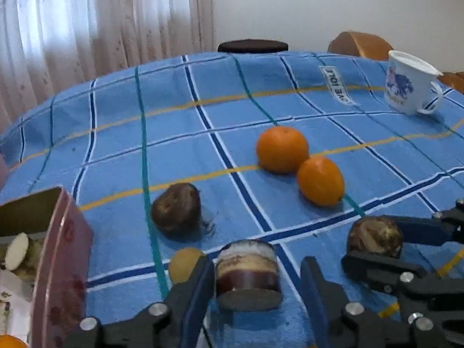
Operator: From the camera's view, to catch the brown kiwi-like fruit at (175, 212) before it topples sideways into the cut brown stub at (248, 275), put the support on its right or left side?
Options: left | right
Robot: right
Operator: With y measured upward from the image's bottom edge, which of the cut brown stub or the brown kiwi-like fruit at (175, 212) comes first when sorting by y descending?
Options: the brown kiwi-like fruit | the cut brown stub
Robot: the brown kiwi-like fruit
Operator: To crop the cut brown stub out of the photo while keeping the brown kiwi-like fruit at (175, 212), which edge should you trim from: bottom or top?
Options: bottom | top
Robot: bottom
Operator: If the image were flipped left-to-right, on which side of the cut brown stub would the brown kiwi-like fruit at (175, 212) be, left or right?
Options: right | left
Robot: right
